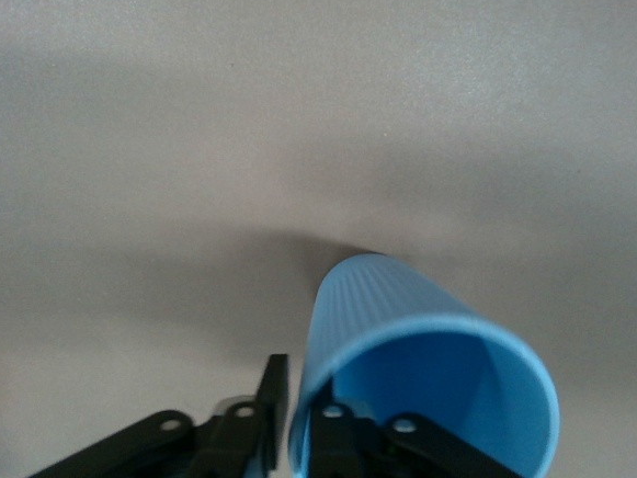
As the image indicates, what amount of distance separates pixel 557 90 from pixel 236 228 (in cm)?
16.7

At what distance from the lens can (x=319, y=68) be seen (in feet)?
0.613

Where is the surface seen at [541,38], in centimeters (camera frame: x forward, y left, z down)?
(18.9, -10.1, -9.1)

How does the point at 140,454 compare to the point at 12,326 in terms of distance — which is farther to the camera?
the point at 12,326

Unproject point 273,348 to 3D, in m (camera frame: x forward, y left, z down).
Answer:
(0.234, 0.025, 0.060)

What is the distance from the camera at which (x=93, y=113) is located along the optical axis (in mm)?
186

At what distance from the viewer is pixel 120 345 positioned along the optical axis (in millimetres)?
226

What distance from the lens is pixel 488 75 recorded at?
0.634 feet

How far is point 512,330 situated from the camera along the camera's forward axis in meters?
0.243

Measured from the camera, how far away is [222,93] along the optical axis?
0.187 m

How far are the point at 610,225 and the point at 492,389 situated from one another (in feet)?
0.422

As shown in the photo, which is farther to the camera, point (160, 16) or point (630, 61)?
point (630, 61)

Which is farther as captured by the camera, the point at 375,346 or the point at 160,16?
the point at 375,346

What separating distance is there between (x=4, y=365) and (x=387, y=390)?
19.9 cm

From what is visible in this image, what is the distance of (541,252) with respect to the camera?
227mm

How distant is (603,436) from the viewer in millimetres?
277

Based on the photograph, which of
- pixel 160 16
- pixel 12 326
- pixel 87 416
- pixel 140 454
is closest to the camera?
pixel 140 454

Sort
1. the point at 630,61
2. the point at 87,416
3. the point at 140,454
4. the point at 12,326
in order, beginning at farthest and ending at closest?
the point at 87,416 → the point at 12,326 → the point at 630,61 → the point at 140,454

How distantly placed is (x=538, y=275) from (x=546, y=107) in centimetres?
9.0

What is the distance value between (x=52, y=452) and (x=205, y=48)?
0.783 feet

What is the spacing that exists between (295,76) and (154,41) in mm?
61

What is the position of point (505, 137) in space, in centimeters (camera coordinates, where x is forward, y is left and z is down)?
(20.4, -9.1, -4.9)

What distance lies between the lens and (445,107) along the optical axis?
0.646 feet
